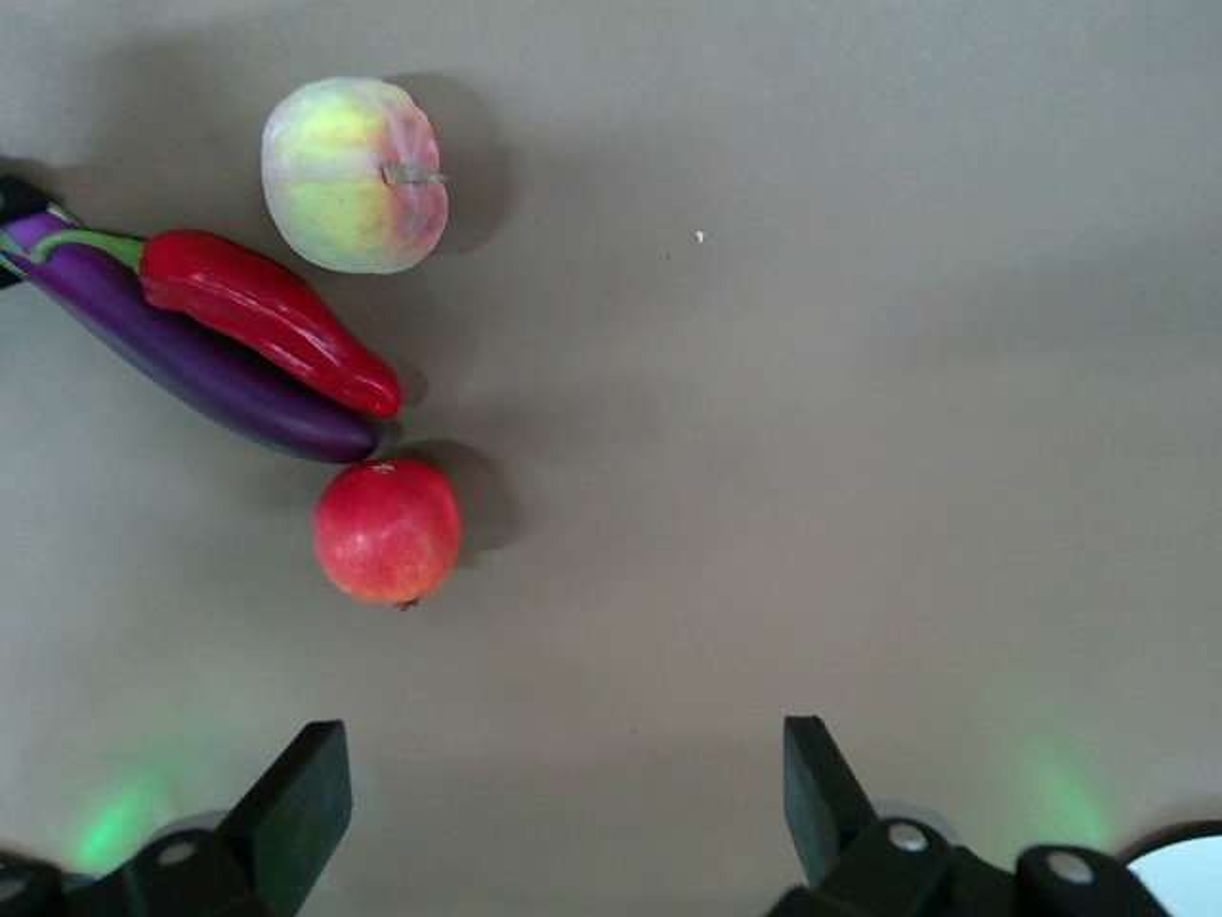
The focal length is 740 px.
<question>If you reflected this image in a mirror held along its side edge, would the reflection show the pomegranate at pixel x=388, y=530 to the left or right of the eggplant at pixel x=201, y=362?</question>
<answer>left</answer>
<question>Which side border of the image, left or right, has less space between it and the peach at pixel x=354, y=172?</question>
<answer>left</answer>
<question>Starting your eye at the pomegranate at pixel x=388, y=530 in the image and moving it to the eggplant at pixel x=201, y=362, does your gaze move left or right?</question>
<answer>left</answer>
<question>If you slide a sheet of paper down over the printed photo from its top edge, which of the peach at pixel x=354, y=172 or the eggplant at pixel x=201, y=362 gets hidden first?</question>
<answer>the peach</answer>
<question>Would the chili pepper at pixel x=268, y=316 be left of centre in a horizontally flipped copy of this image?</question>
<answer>no</answer>
